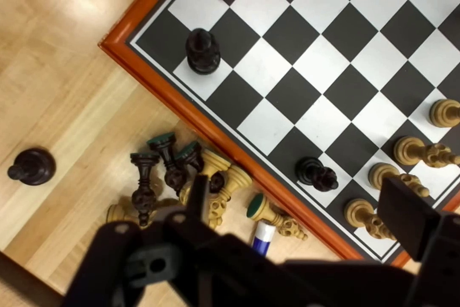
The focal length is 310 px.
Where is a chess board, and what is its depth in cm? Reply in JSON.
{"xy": [320, 115], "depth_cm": 29.9}
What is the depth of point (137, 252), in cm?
10.2
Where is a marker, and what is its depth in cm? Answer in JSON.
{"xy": [262, 239], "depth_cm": 31.1}
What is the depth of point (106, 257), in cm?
9.2
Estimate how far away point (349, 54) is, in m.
0.295
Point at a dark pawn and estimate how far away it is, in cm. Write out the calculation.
Location: (35, 166)
Edge pixels: (15, 158), (54, 173)
Size in pixels = sqrt((54 - 15)**2 + (173 - 158)**2) = 42 px
Real size ~ 3.7 cm
Distance = focal length * real size / size in pixels = 310 * 3.7 / 42 = 27.3 cm
